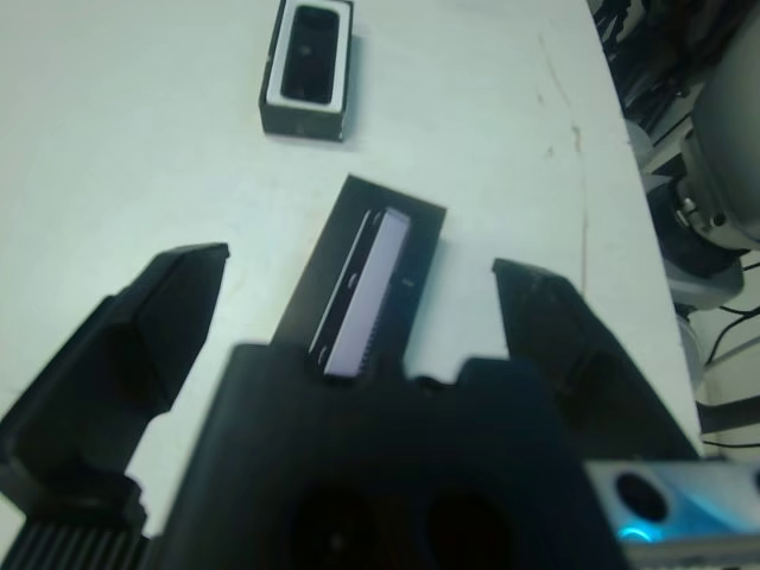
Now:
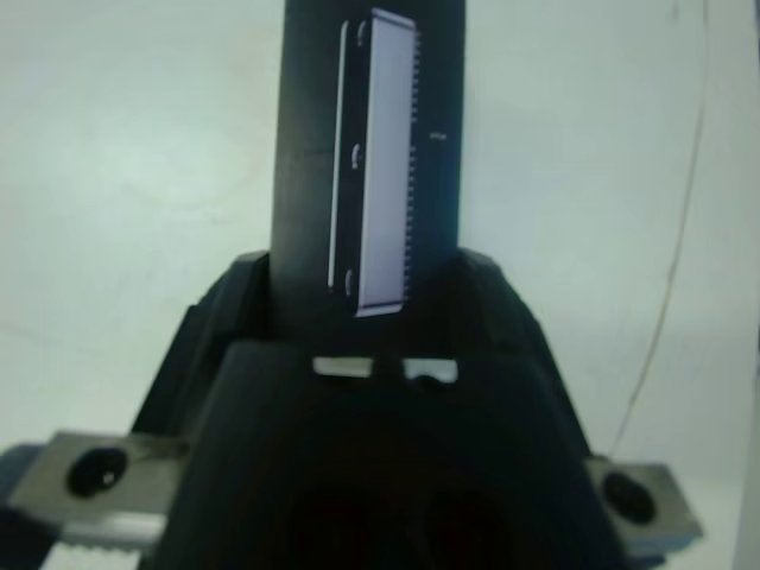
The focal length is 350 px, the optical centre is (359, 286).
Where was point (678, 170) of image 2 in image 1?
[564, 250]
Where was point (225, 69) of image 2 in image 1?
[219, 225]
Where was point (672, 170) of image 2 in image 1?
[558, 251]
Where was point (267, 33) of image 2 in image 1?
[247, 202]
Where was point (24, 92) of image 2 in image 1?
[89, 251]
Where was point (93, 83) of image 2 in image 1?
[134, 243]
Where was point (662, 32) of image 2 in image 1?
[531, 157]
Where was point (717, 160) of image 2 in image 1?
[600, 238]
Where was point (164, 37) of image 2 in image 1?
[181, 211]
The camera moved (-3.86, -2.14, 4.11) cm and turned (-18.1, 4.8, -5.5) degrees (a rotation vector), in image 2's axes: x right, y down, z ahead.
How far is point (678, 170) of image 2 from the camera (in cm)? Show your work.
Same point in image 1: (564, 250)
Lens distortion: small
Without the rotation = (564, 250) rotated by (18.1, -4.8, 5.5) degrees = (548, 155)
Parallax in x = 548 - 678 = -130 px
Pixels from centre = 548 - 359 = 189 px
Depth = (focal length * move right - pixels from centre * move ahead) / parallax = (350 * (-3.86) - 189 * 4.11) / (-130) = (-1351 - 776.79) / (-130) = -2127.79 / (-130) = 16.4 cm
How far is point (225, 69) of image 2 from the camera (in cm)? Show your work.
Same point in image 1: (219, 225)
Lens distortion: small
Without the rotation = (219, 225) rotated by (18.1, -4.8, 5.5) degrees = (177, 77)
Parallax in x = 177 - 225 = -48 px
Pixels from centre = 177 - 359 = -182 px
Depth = (focal length * move right - pixels from centre * move ahead) / parallax = (350 * (-3.86) - (-182) * 4.11) / (-48) = (-1351 - (-748.02)) / (-48) = -602.98 / (-48) = 12.6 cm
